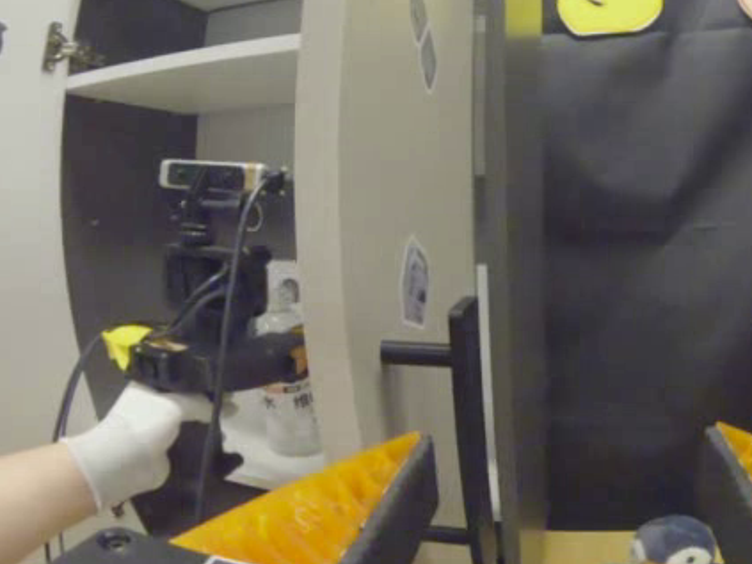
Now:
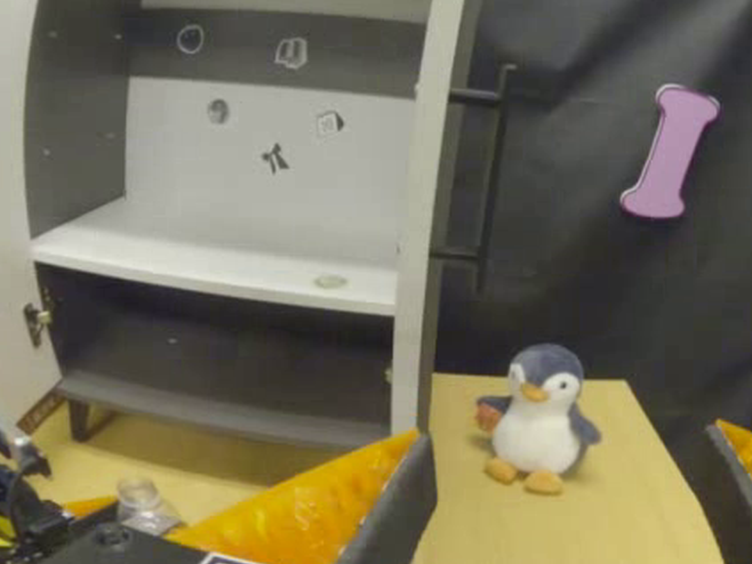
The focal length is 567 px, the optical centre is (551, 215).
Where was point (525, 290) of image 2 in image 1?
[660, 440]
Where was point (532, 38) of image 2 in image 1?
[628, 164]
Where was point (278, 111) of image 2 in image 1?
hidden
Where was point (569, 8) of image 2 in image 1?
[663, 121]
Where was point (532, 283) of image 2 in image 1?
[673, 428]
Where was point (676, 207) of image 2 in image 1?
out of view
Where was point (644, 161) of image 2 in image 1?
out of view
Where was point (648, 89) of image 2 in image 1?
out of view
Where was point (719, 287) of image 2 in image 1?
out of view
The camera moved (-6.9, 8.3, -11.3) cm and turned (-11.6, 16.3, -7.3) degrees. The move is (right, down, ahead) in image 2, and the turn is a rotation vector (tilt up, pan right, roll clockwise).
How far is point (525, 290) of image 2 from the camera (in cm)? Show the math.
In image 1: (660, 440)
Lens distortion: too large to triangulate
Estimated depth ≈ 113.7 cm
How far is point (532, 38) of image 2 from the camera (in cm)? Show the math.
In image 1: (628, 164)
Lens distortion: too large to triangulate
Estimated depth ≈ 99.9 cm
